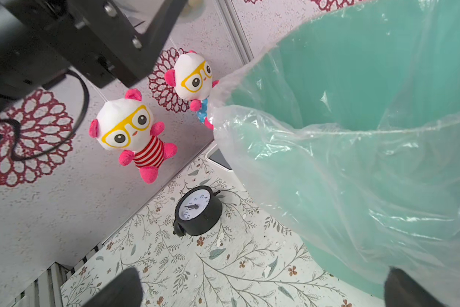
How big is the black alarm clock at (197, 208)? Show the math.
True span ≈ 9.3 cm
Edge pixels: (197, 186), (197, 235)
Apparent span = 235 - 186 = 49 px
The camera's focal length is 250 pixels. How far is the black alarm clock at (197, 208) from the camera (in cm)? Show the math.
Distance = focal length × true span / apparent span = 250 × 9.3 / 49 = 47.4 cm
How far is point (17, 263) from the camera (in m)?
0.56
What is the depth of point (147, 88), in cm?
67.3
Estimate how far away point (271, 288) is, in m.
0.36
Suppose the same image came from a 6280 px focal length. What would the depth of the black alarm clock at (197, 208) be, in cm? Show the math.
Distance = focal length × true span / apparent span = 6280 × 9.3 / 49 = 1191.9 cm
